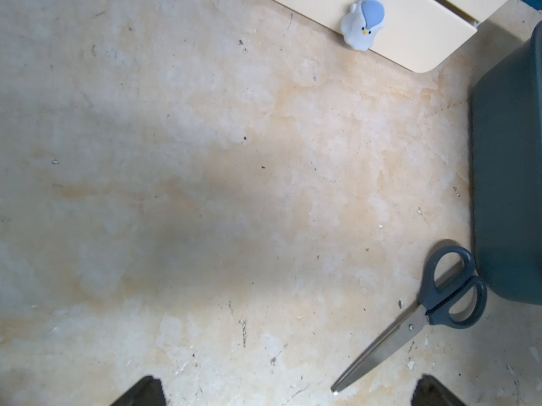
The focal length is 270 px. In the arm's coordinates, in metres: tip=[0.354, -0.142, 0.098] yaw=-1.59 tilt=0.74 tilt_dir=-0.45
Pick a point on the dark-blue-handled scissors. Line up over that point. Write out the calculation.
Dark-blue-handled scissors: pixel (435, 303)
Where the gripper would land: (247, 345)
Offset right in the picture: about 0.154 m
Offset up in the picture: about 0.023 m
Picture right, in the arm's axes = (cos(yaw), sin(yaw)) = (cos(-1.59), sin(-1.59)) = (-0.019, -1.000)
Picture up, in the arm's axes = (-sin(yaw), cos(yaw)) = (1.000, -0.019)
Move = offset right * picture right + offset up * picture up = 0.154 * (-0.019, -1.000) + 0.023 * (1.000, -0.019) = (0.020, -0.154) m
Target = tip + move = (0.354, -0.142) + (0.020, -0.154) = (0.374, -0.296) m
Distance to move = sqrt(0.020^2 + (-0.154)^2) = 0.155 m
Lined up to begin with (within 0.02 m)? 0.155 >= 0.02, so no
